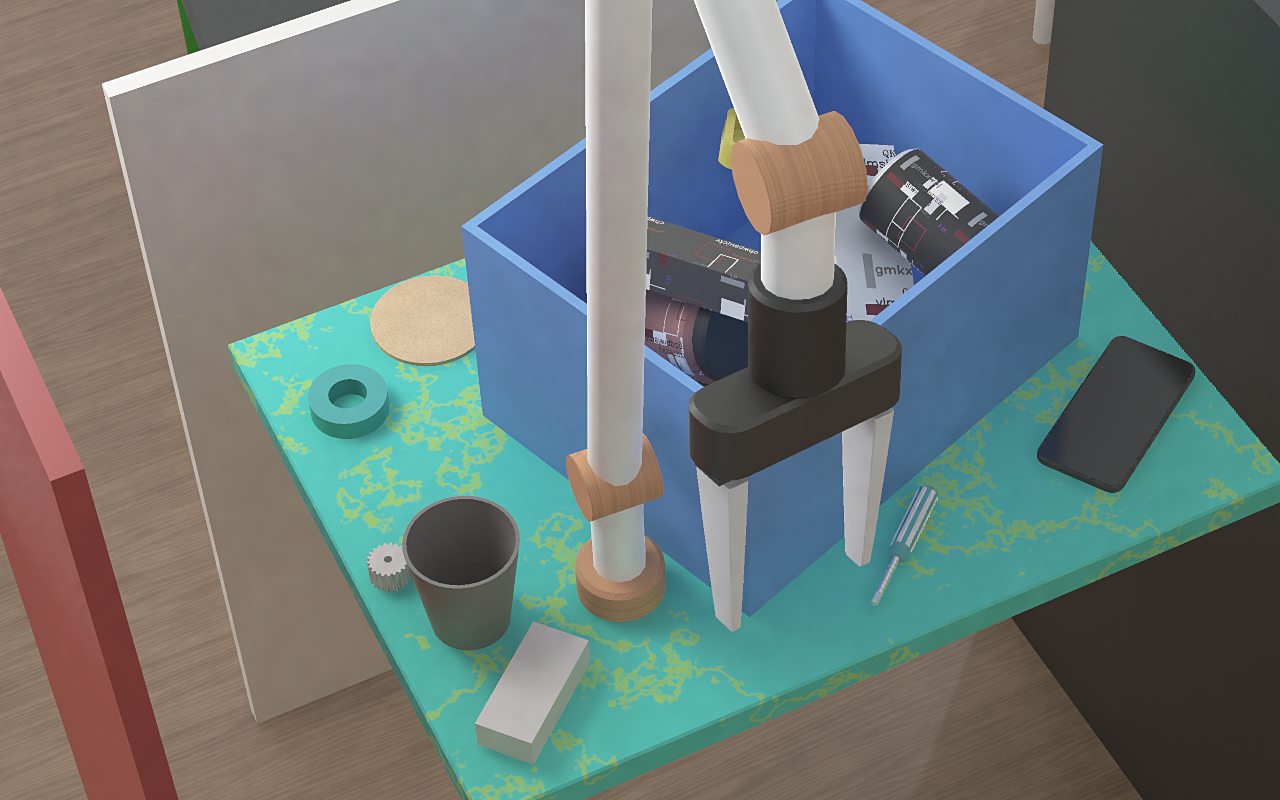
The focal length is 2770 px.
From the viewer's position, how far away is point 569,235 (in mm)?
2209

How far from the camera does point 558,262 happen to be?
7.277 ft

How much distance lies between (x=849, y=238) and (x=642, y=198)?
1.651 feet

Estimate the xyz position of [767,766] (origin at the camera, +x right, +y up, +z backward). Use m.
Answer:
(0.140, -0.403, -3.048)

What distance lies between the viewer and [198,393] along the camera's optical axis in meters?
2.696

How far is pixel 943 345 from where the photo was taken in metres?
2.125

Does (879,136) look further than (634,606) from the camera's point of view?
Yes

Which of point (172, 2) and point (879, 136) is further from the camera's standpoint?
point (172, 2)

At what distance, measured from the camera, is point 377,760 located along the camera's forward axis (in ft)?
10.069

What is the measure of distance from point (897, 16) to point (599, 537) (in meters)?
1.930

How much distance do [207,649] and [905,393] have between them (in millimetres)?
1300

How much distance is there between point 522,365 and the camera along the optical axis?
216.7cm

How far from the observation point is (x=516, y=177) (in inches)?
105.84

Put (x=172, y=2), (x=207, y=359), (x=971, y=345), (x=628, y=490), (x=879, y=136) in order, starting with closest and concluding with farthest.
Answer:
(x=628, y=490)
(x=971, y=345)
(x=879, y=136)
(x=207, y=359)
(x=172, y=2)

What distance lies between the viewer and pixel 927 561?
2.159 m

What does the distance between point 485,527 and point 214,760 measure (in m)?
1.076

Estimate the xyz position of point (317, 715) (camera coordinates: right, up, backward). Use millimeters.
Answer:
(-362, -354, -3111)
